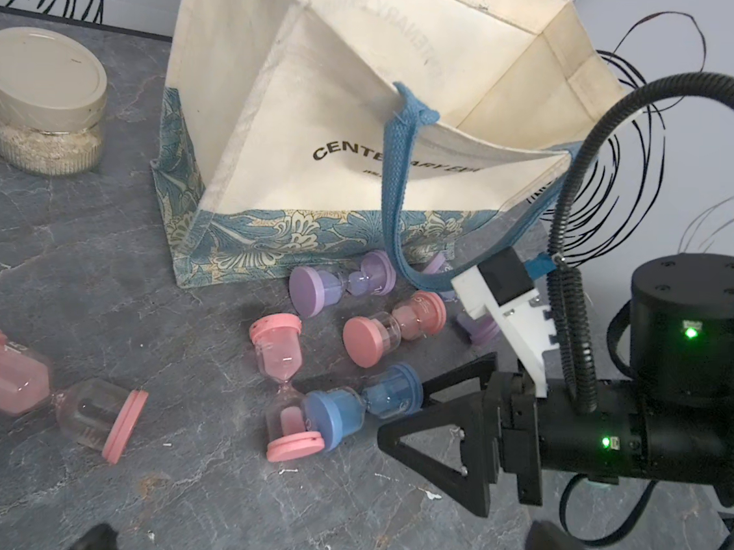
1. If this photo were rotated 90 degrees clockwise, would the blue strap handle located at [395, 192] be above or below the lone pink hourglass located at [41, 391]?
Below
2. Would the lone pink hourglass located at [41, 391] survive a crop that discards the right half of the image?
Yes
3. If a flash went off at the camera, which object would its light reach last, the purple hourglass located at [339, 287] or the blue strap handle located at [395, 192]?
The purple hourglass
